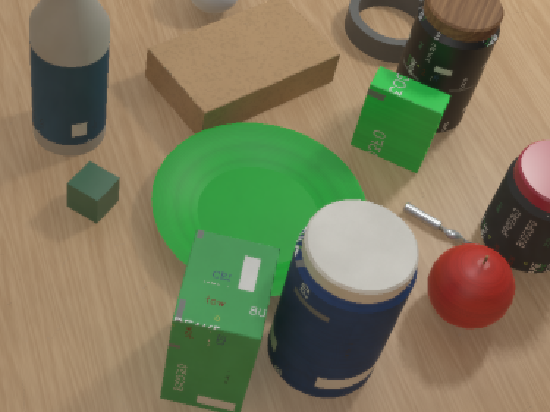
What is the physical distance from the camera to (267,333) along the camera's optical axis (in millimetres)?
868

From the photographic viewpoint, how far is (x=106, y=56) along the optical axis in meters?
0.885

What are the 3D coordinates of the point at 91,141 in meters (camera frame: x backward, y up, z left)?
(-0.947, 0.058, 0.165)

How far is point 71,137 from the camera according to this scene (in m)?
0.929

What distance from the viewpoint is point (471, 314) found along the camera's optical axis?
2.826 ft

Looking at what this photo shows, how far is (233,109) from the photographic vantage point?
0.983 meters

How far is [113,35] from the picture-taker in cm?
105.4

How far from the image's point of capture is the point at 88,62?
0.866 m

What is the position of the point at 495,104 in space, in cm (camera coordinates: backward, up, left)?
(-108.0, 10.2, -22.2)

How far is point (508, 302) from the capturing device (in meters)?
0.868

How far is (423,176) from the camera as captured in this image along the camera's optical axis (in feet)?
3.293

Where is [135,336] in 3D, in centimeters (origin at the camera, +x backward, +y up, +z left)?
(-84.5, -10.6, 11.3)
